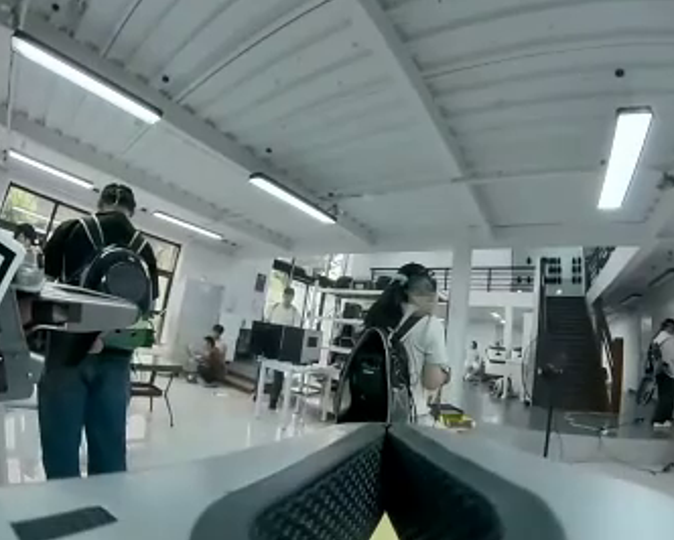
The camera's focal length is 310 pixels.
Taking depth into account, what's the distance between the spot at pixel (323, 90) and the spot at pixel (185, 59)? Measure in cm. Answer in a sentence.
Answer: Taking depth into account, the spot at pixel (323, 90) and the spot at pixel (185, 59) are 106 centimetres apart.
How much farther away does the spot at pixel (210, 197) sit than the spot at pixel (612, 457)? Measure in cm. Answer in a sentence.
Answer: Measured from the camera, the spot at pixel (210, 197) sits behind the spot at pixel (612, 457) by 246 centimetres.
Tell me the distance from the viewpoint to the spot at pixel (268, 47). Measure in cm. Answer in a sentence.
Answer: The photo places the spot at pixel (268, 47) at a depth of 180 centimetres.
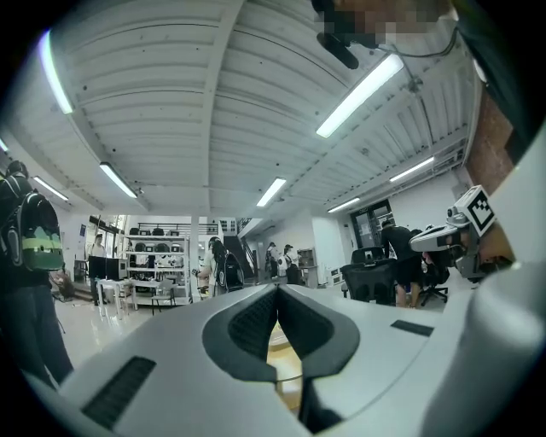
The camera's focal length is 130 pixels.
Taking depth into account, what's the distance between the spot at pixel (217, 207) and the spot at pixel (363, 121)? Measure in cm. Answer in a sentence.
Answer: Taking depth into account, the spot at pixel (217, 207) and the spot at pixel (363, 121) are 427 centimetres apart.
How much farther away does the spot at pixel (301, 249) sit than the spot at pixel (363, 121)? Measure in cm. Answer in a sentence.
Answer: Measured from the camera, the spot at pixel (301, 249) sits behind the spot at pixel (363, 121) by 308 centimetres.
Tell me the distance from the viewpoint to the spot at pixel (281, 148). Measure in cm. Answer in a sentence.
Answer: The photo places the spot at pixel (281, 148) at a depth of 199 centimetres.
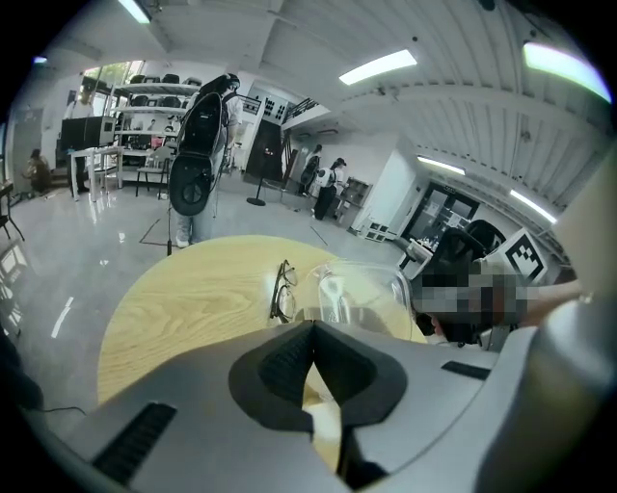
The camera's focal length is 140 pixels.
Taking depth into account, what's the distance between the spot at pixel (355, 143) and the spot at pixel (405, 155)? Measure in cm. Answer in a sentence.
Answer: Taking depth into account, the spot at pixel (355, 143) and the spot at pixel (405, 155) are 142 centimetres apart.
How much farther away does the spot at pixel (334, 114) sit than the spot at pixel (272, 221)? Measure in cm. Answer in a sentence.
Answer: Measured from the camera, the spot at pixel (334, 114) sits behind the spot at pixel (272, 221) by 49 centimetres.
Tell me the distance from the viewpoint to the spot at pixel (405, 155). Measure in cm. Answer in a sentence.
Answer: The photo places the spot at pixel (405, 155) at a depth of 298 centimetres.
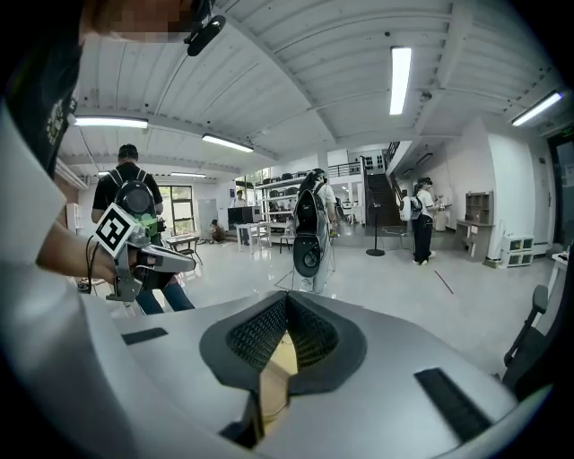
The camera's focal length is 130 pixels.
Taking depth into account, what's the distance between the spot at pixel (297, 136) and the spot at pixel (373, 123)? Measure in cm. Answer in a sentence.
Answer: Taking depth into account, the spot at pixel (297, 136) and the spot at pixel (373, 123) are 181 centimetres apart.
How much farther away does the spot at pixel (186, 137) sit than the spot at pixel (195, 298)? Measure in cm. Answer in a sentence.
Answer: Measured from the camera, the spot at pixel (186, 137) sits behind the spot at pixel (195, 298) by 74 centimetres.
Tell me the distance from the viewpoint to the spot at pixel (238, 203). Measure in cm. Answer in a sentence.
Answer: The photo places the spot at pixel (238, 203) at a depth of 399 centimetres.
